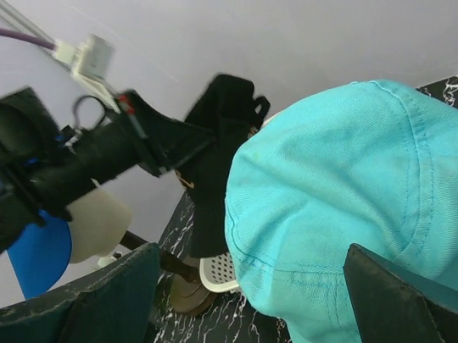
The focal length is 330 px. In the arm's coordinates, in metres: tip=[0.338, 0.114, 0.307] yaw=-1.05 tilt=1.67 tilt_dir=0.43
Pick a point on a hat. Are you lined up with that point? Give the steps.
Hat: pixel (371, 164)
Spot straight below the gripper: (311, 296)
Offset right in the image ~ 0.058 m
Offset up in the image ~ 0.044 m
Image right, in the arm's axes = (cos(yaw), sin(yaw)) = (cos(-1.05), sin(-1.05)) = (0.498, -0.867)
Image up, in the arm's axes = (-sin(yaw), cos(yaw)) = (0.867, 0.498)
Move = offset right * image right + offset up * image up = 0.058 * (0.498, -0.867) + 0.044 * (0.867, 0.498) = (0.067, -0.028) m
Goal = tip + move = (0.338, 0.114) + (0.067, -0.028) = (0.405, 0.086) m
Distance to move = sqrt(0.067**2 + (-0.028)**2) = 0.073 m
Lined up (within 0.02 m)? 0.073 >= 0.02, so no
